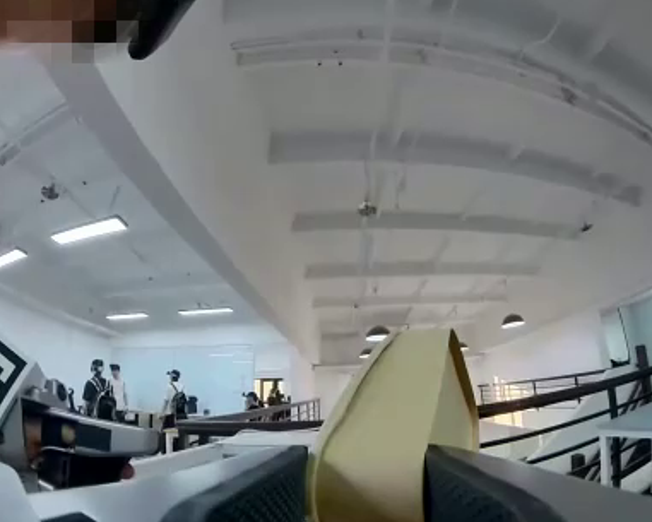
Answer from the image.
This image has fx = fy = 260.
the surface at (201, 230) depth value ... 1699mm
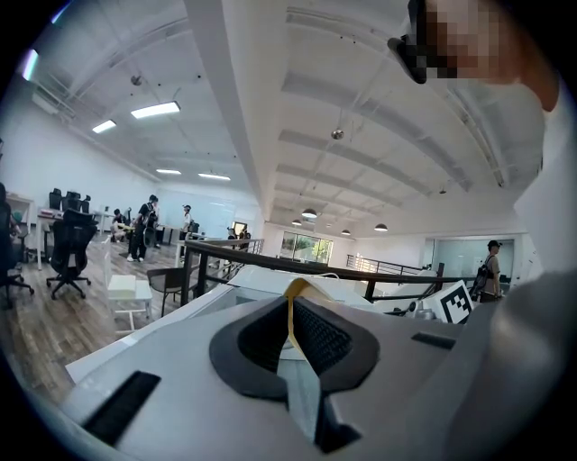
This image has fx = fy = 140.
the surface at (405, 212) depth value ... 4832mm
